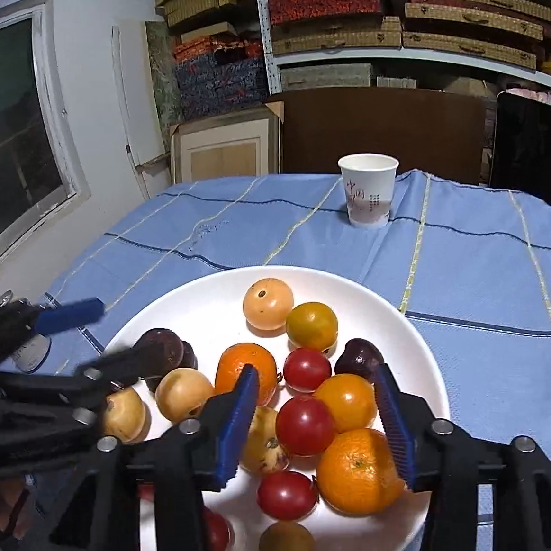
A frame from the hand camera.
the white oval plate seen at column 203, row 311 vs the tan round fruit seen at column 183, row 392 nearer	tan round fruit
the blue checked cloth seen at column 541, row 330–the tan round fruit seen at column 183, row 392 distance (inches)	11.6
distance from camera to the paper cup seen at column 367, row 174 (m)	0.305
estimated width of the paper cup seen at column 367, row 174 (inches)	2.3
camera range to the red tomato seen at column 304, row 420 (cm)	13.1
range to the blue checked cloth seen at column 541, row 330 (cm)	21.2
